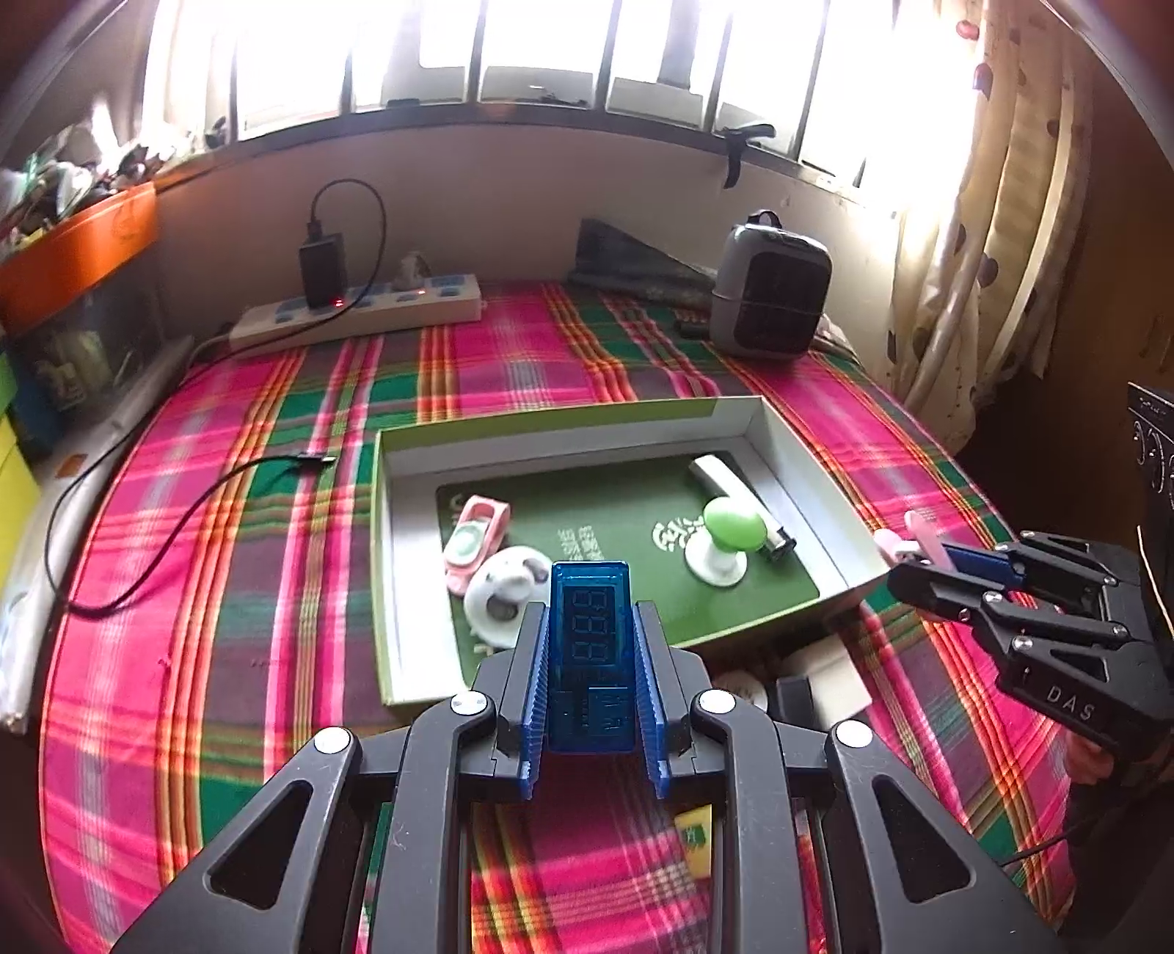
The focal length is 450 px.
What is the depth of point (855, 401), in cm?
40.2
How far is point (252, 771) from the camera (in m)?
0.12
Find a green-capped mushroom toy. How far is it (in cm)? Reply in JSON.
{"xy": [727, 540], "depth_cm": 20.0}
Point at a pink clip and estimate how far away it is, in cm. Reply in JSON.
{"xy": [475, 540], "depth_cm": 19.1}
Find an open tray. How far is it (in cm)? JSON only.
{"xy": [566, 423], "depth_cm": 25.4}
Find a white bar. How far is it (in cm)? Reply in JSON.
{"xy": [723, 478], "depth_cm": 25.9}
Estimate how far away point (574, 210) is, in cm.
44.1
